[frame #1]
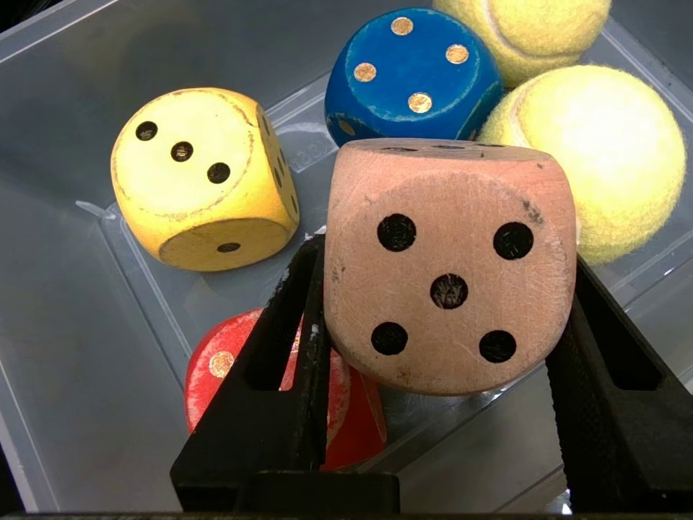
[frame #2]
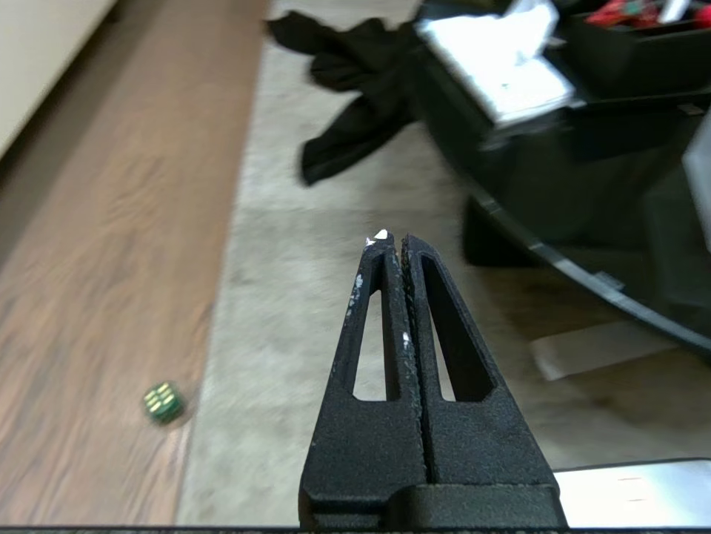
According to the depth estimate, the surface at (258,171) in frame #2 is 110.1cm from the camera.
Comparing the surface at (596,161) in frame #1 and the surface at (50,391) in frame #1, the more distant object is the surface at (50,391) in frame #1.
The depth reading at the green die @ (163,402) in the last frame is 73.9cm.
